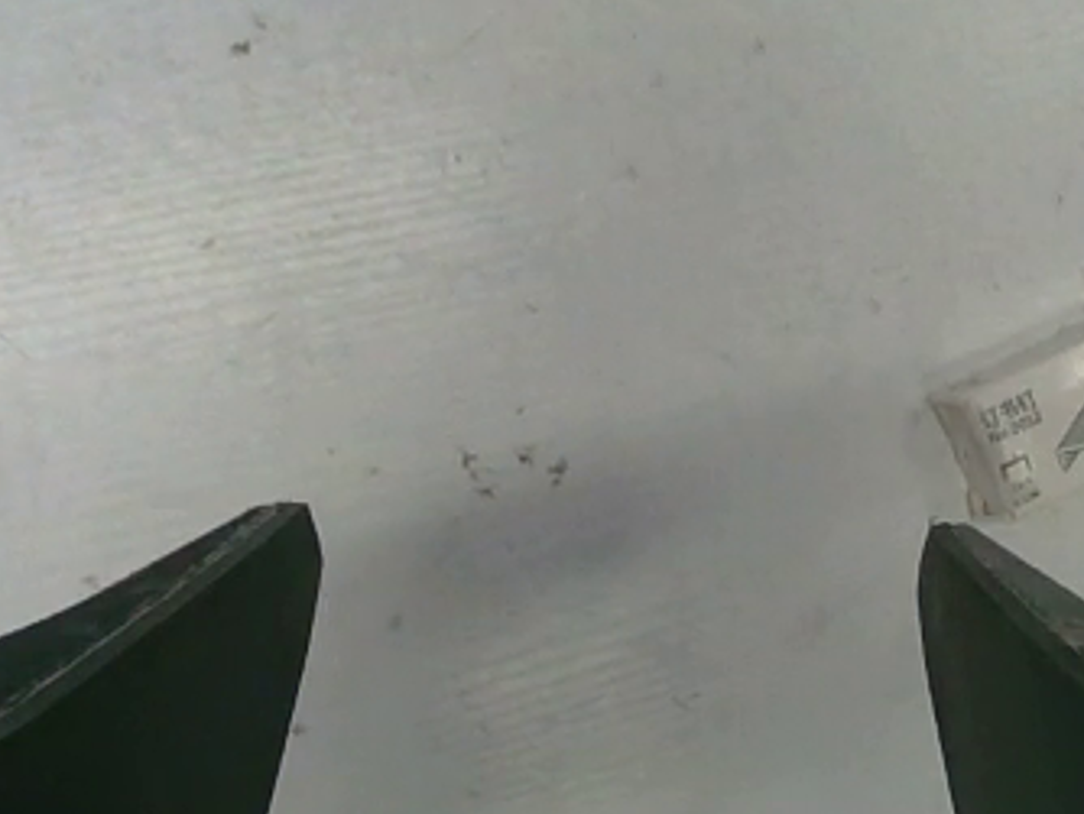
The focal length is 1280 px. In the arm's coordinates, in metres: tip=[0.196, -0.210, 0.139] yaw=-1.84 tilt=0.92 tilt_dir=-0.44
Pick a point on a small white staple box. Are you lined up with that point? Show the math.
Small white staple box: pixel (1046, 416)
Spot straight below the gripper: (515, 491)
Gap right in the picture ~ 0.112 m
Gap up in the picture ~ 0.016 m
Picture right, in the arm's axes = (cos(yaw), sin(yaw)) = (cos(-1.84), sin(-1.84)) = (-0.266, -0.964)
Picture up, in the arm's axes = (-sin(yaw), cos(yaw)) = (0.964, -0.266)
Move = gap right * picture right + gap up * picture up = 0.112 * (-0.266, -0.964) + 0.016 * (0.964, -0.266) = (-0.014, -0.112) m
Goal = tip + move = (0.196, -0.210) + (-0.014, -0.112) = (0.182, -0.322) m
Length of the move = sqrt((-0.014)**2 + (-0.112)**2) = 0.113 m
Lined up (within 0.02 m)? 0.113 >= 0.02, so no
